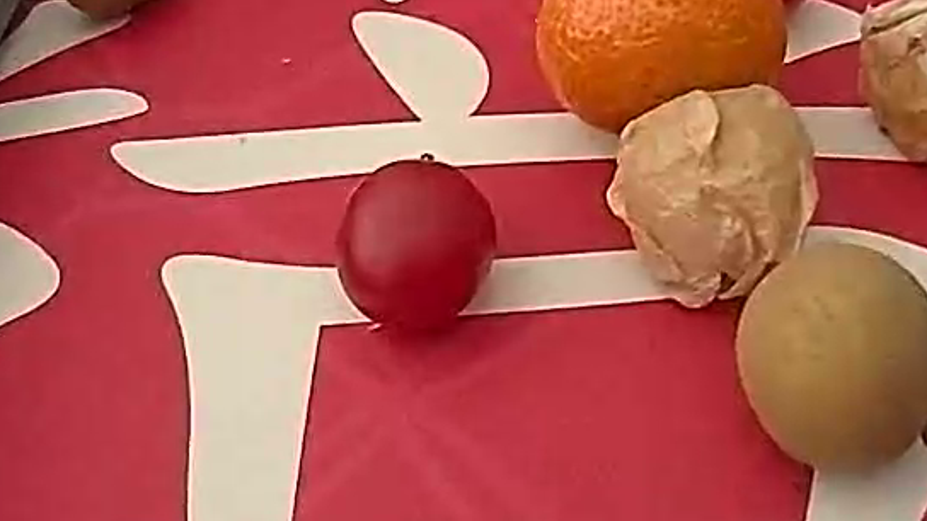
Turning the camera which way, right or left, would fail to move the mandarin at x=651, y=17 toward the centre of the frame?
Left.
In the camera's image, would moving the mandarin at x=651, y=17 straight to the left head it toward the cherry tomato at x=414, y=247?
Yes.
